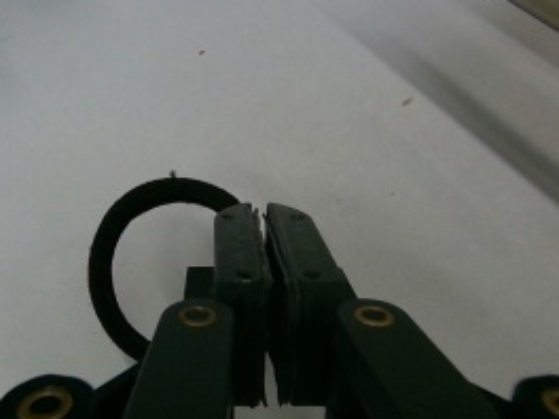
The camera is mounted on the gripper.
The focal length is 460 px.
Input: Is the spot at pixel [477, 111] more than 9 centimetres from where the picture was taken? Answer yes or no.
Output: yes
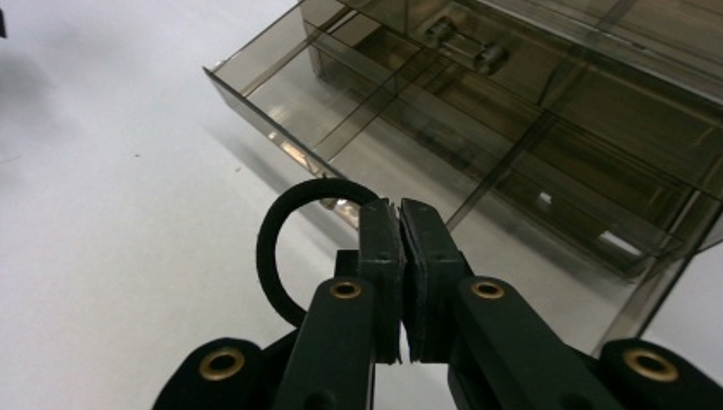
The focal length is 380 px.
Input: Is the spot at pixel [23, 355] more than 10 centimetres from where the picture was taken? Answer yes or no.
Output: yes
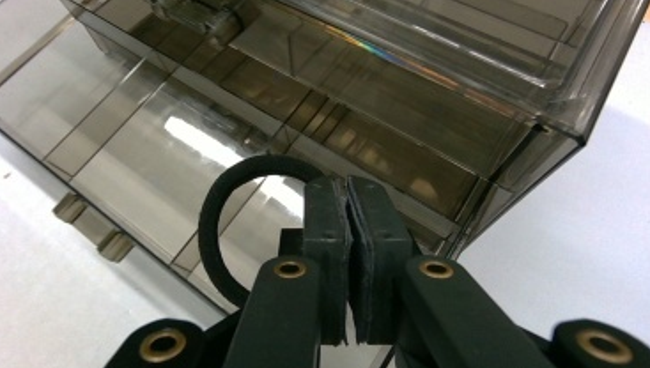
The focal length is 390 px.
Input: Is the spot at pixel [340, 4] more than 6 centimetres from where the picture was taken? Answer yes or no.
Output: yes
